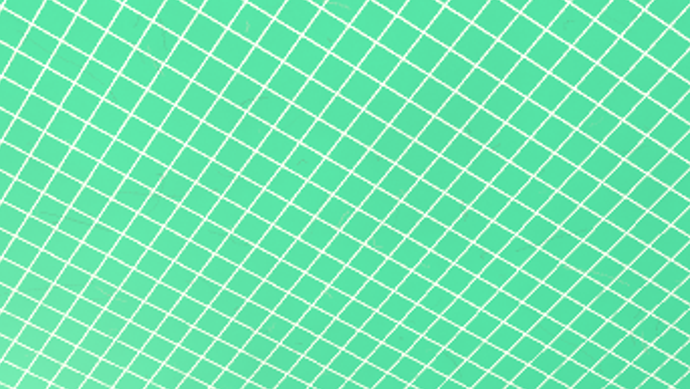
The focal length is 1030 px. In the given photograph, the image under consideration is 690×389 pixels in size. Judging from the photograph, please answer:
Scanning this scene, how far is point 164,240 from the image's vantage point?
30.8 centimetres

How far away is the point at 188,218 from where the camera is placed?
0.305 metres

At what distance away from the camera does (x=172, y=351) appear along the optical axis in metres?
0.329

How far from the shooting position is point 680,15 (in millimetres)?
289

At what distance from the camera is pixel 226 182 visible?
30.0 centimetres

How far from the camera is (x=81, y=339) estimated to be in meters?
0.323

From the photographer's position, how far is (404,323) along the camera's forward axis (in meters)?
0.333

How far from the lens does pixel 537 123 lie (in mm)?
301
